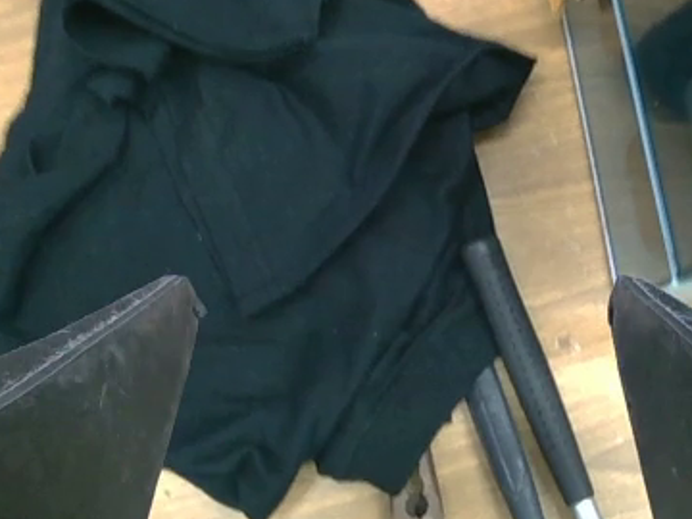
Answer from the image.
distance camera to the surface at [123, 510] (centimetres)	12.6
depth at the surface at [552, 296] (centimetres)	36.9
the surface at [625, 325] camera distance (centimetres)	13.7
the surface at [510, 506] z distance from camera (centimetres)	34.0
est. distance the surface at [123, 510] to the surface at [475, 518] (centimetres)	25.7
distance camera to the surface at [475, 518] (centimetres)	35.1
depth reading for the surface at [289, 320] (centimetres)	34.7
